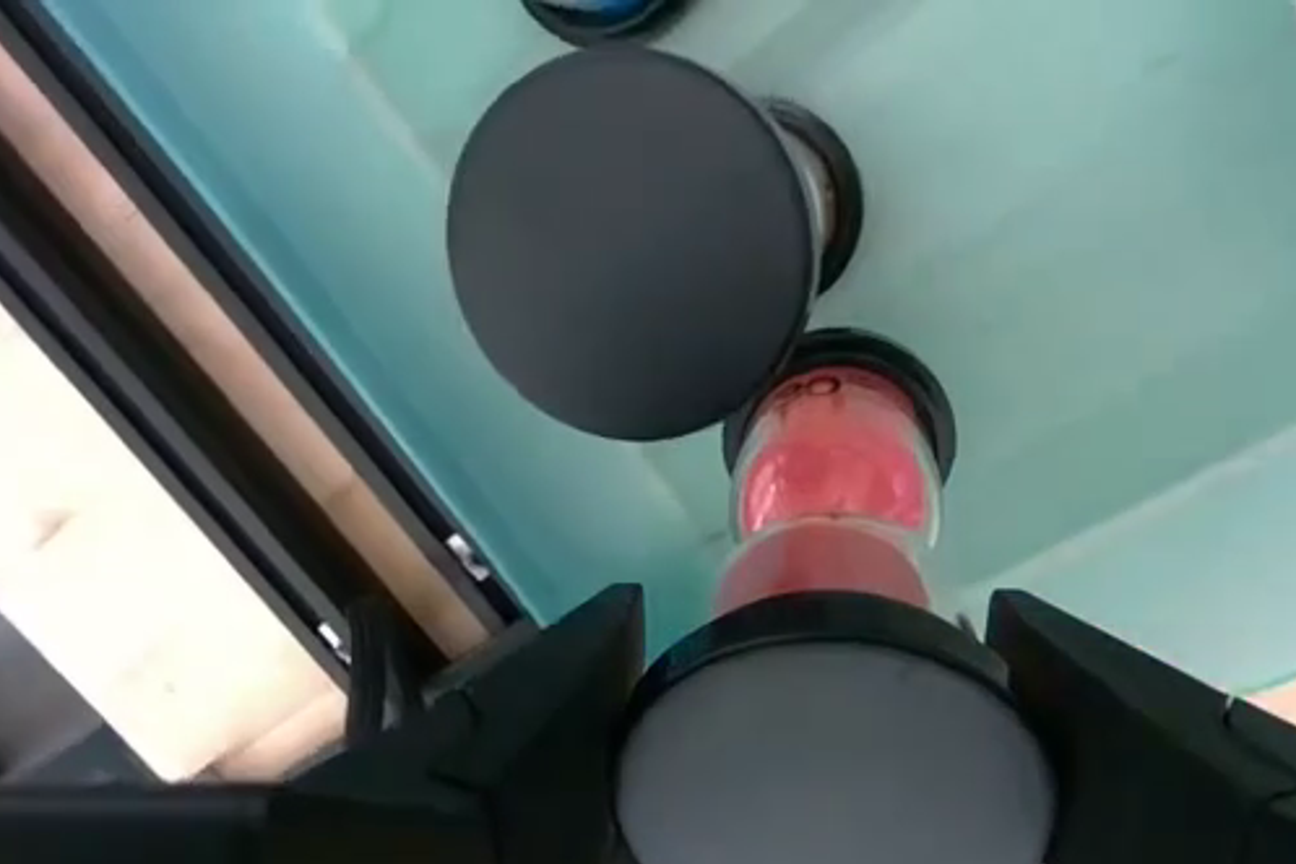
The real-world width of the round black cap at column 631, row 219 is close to 4.5 cm.
